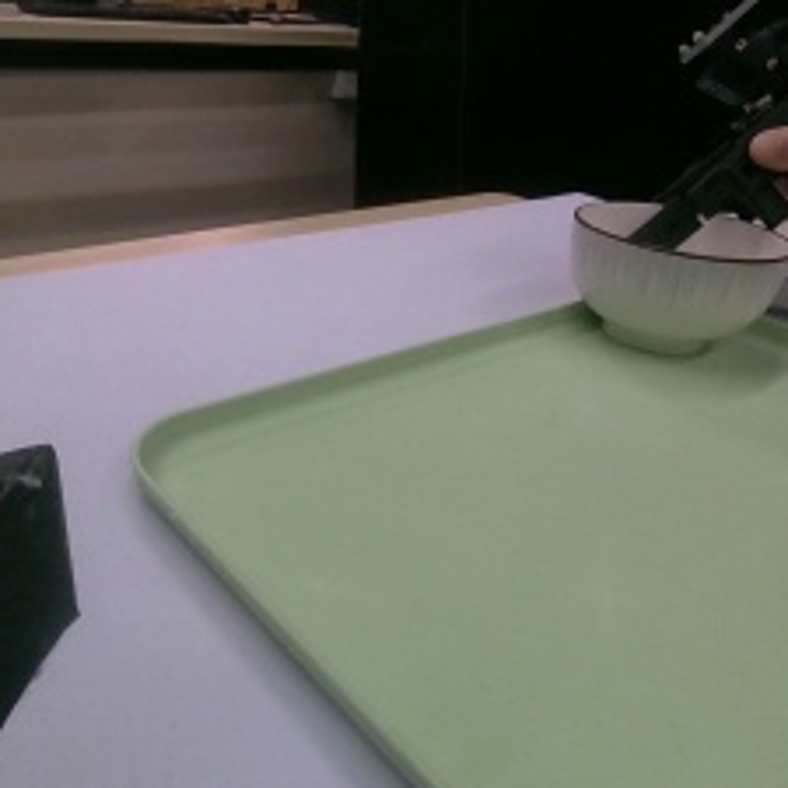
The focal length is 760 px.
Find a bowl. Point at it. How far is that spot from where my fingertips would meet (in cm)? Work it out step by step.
Where the fingertips would meet: at (422, 471), depth ≈ 11.4 cm
Bowl: at (681, 295), depth ≈ 38.8 cm
Ahead = object depth − fingertip depth = 38.8 − 11.4 = 27.4 cm
Right of the fingertips ≈ 15.6 cm
Down from the fingertips ≈ -7.1 cm
Total distance = √(ahead² + right² + down²) = √(27.4² + 15.6² + (-7.1)²) = 32.3 cm
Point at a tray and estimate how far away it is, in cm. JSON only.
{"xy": [495, 513], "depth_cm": 28.1}
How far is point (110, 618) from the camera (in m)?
0.226
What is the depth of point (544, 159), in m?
1.111
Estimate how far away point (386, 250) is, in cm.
55.7
